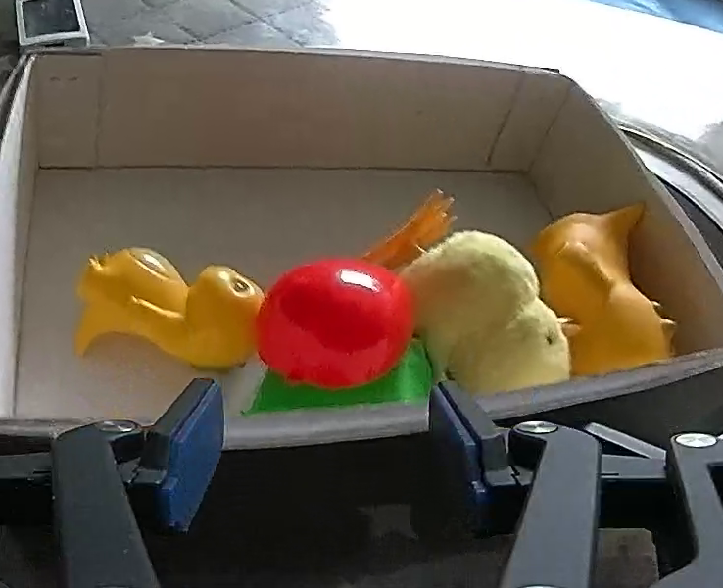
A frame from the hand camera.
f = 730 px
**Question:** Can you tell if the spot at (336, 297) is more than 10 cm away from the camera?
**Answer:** yes

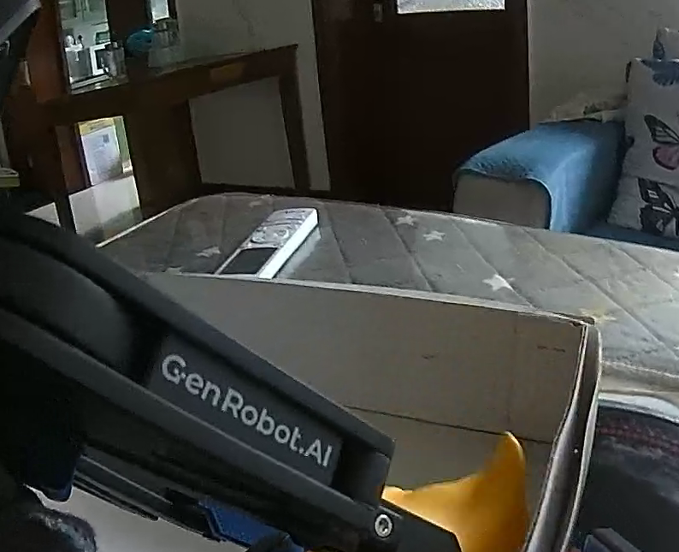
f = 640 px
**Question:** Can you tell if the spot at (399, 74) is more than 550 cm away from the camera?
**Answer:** no

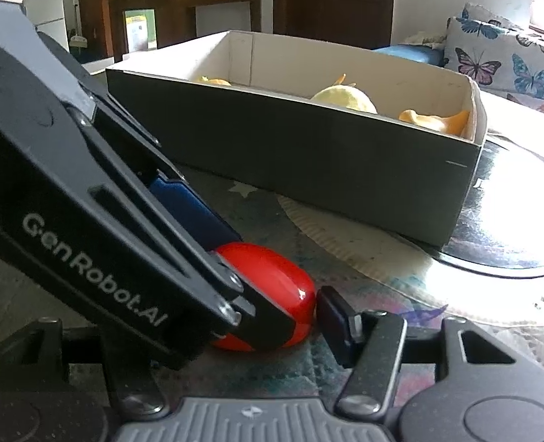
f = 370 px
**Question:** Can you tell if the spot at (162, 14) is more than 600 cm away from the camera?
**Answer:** no

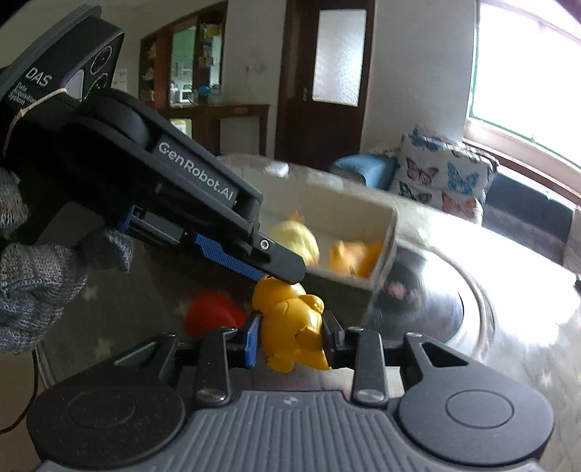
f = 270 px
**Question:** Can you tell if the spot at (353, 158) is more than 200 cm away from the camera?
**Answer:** no

